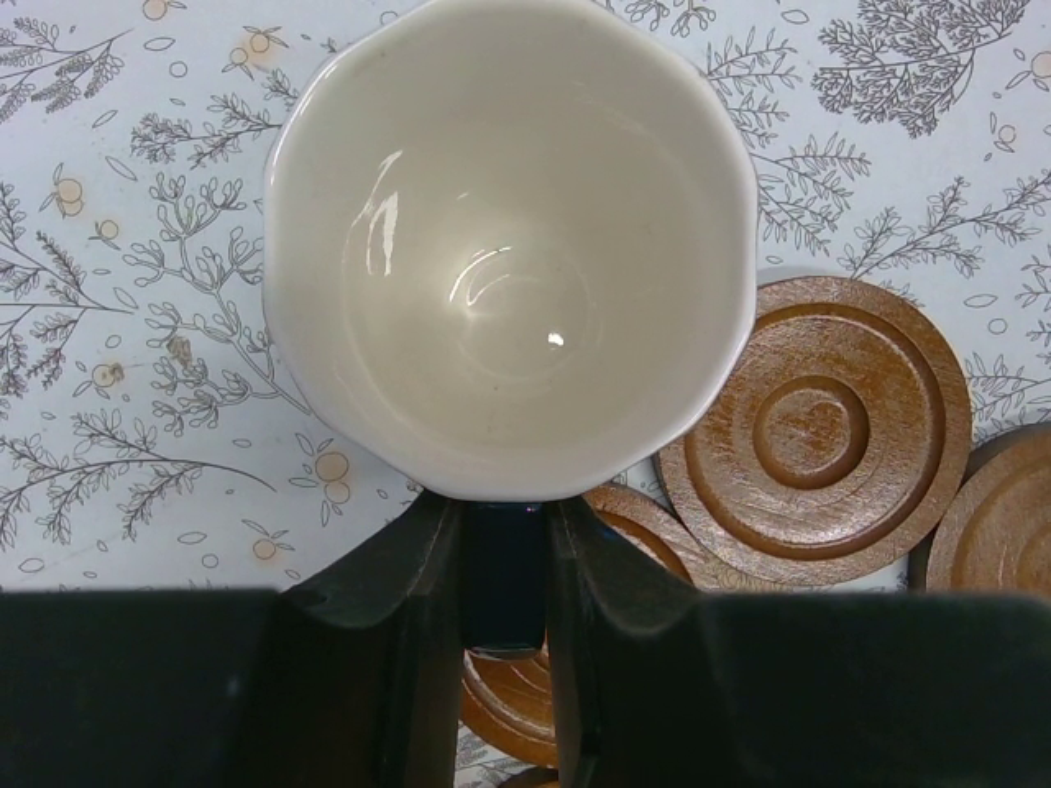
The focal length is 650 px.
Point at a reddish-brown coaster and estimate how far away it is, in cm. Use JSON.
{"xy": [823, 463], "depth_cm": 22.8}
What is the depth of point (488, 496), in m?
0.109
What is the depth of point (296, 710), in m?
0.034
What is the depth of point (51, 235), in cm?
23.9
